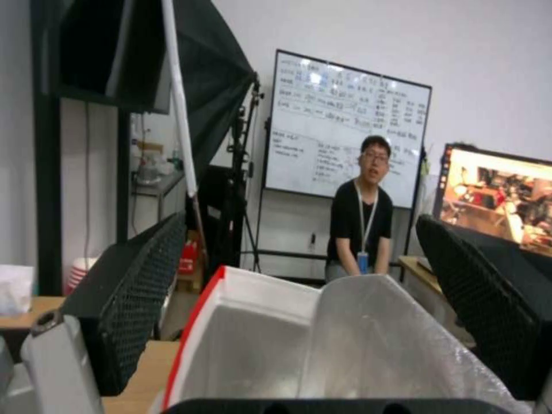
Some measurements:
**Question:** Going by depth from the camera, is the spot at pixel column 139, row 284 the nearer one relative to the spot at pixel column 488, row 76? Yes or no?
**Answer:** yes

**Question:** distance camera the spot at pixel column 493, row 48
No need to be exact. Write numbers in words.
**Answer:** two hundred seventy-four centimetres

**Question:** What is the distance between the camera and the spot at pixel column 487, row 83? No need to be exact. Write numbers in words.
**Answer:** two hundred seventy-nine centimetres

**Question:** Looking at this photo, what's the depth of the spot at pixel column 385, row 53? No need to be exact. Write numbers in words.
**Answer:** two hundred sixty-two centimetres

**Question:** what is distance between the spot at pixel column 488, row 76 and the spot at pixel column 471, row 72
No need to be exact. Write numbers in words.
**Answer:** nineteen centimetres

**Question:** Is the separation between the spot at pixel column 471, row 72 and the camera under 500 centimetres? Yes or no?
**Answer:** yes

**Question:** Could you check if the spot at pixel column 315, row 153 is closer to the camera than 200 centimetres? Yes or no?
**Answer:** no

